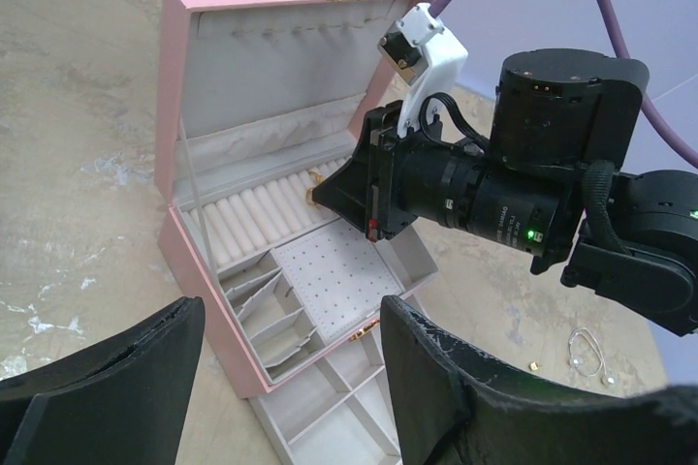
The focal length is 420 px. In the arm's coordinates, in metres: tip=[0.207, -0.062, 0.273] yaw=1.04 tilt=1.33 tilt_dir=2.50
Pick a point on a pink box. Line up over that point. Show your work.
Pink box: at (276, 75)
Spot straight below the gripper: (174, 390)
Gap right in the picture ≈ 0.019 m
Gap up in the picture ≈ 0.214 m
Picture right, in the arm's axes = (cos(yaw), sin(yaw)) = (cos(1.04), sin(1.04)) = (0.506, 0.862)
Picture up, in the arm's axes = (-sin(yaw), cos(yaw)) = (-0.862, 0.506)
Move = gap right * picture right + gap up * picture up = 0.019 * (0.506, 0.862) + 0.214 * (-0.862, 0.506) = (-0.175, 0.125) m
Goal = tip + move = (0.207, -0.062) + (-0.175, 0.125) = (0.032, 0.063) m
Length of the move = sqrt((-0.175)^2 + 0.125^2) = 0.215 m
Lined up to begin with (within 0.02 m)? 0.215 >= 0.02, so no
